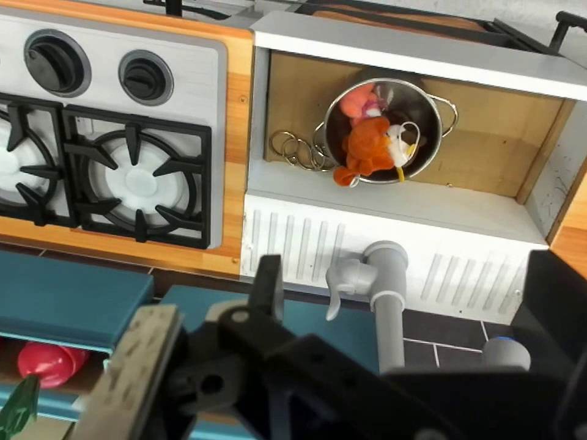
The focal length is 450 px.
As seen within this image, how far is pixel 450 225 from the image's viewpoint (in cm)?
46.3

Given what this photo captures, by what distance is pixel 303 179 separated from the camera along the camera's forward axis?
1.689ft

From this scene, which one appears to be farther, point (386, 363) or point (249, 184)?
point (249, 184)

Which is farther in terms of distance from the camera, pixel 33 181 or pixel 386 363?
pixel 33 181

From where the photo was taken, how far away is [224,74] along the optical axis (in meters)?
0.400

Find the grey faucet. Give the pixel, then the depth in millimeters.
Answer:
(388, 294), 413 millimeters

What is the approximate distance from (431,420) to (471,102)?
1.539ft

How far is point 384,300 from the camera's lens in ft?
1.339

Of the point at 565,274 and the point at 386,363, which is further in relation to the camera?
the point at 386,363

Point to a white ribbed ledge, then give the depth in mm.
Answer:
(290, 245), 501 mm

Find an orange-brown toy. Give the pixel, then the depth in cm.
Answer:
[369, 147], 44.2 cm

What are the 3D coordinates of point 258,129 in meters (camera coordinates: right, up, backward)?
(-0.036, 0.095, -0.475)

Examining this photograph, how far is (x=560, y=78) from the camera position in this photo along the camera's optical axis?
15.23 inches

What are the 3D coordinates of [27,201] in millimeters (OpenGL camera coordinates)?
(-272, 19, -488)

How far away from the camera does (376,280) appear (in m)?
0.430

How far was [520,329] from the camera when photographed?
1.614 feet

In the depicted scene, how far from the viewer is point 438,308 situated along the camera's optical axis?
19.95 inches

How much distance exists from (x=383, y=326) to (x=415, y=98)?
0.222 metres

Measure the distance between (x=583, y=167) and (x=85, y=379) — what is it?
517 mm

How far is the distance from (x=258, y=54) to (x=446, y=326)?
352 millimetres
